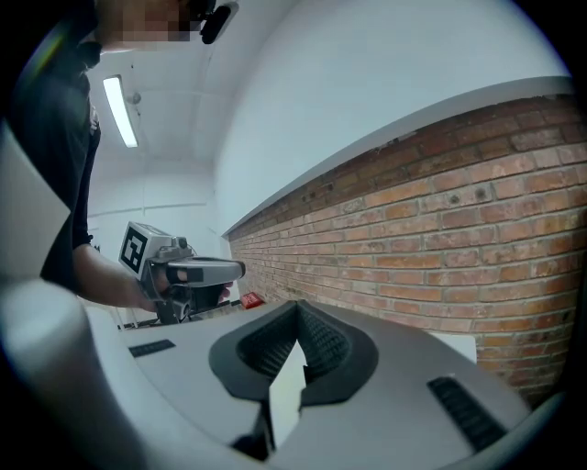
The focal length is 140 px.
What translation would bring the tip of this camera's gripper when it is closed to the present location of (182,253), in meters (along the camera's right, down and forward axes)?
(-0.181, -0.019, 0.085)

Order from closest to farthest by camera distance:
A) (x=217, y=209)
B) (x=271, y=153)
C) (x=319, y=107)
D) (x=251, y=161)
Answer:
(x=319, y=107)
(x=271, y=153)
(x=251, y=161)
(x=217, y=209)

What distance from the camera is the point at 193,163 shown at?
7.929ft

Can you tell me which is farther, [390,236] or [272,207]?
[272,207]

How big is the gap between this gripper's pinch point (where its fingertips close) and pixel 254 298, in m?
1.604

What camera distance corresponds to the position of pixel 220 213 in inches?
86.66

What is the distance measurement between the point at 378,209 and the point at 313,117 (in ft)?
1.464

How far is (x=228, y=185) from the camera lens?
5.195ft

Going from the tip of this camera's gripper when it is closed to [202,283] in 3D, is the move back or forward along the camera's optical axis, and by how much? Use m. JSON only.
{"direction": "forward", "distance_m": 0.063}

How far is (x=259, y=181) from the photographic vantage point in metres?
0.890

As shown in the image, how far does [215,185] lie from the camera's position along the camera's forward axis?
2.566 m

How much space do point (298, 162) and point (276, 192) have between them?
225 mm

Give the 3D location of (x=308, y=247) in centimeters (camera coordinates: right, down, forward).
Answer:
(8.0, 8.3, 79.4)

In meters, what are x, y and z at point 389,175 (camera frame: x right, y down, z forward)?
(0.333, -0.203, 0.411)

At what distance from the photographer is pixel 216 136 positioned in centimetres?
202.9

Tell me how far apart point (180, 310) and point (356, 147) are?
597mm

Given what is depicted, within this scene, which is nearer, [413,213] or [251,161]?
[413,213]

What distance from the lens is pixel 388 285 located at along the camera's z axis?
451 millimetres

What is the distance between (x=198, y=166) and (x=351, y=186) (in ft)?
10.791

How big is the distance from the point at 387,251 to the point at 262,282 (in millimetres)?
1283

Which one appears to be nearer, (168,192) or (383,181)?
(383,181)

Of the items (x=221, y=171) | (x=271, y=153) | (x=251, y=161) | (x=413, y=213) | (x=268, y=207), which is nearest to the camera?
(x=413, y=213)

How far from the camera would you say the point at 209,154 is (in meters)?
2.464

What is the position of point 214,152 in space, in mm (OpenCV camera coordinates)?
(-1722, -1715, 2459)

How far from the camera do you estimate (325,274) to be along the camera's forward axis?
2.330ft

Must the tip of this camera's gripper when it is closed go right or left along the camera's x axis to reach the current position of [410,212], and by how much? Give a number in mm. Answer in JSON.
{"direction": "right", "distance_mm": 387}

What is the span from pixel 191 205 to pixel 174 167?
3.063 feet
